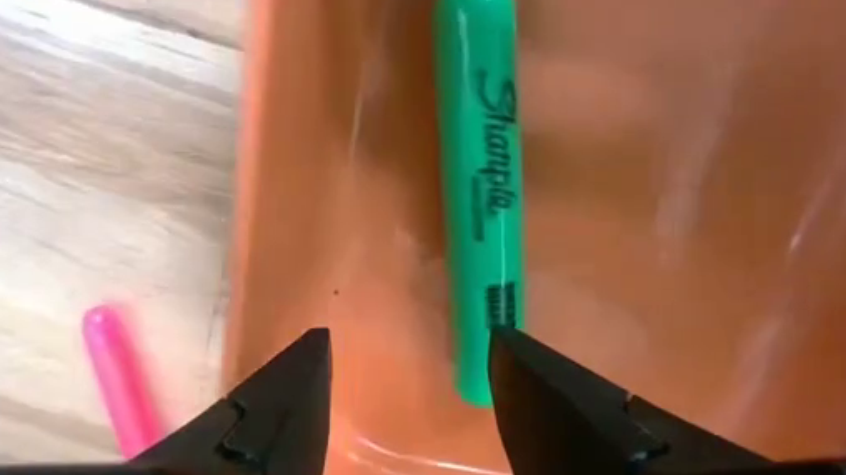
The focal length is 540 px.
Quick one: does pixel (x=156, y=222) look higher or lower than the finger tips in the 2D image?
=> higher
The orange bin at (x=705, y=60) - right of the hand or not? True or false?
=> true
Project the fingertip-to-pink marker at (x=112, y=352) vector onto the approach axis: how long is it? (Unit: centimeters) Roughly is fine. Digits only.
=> 4
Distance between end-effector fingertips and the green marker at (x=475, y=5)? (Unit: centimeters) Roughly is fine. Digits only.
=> 7
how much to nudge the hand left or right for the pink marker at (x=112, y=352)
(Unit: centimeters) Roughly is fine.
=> 9 left
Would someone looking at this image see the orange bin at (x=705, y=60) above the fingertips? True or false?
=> true
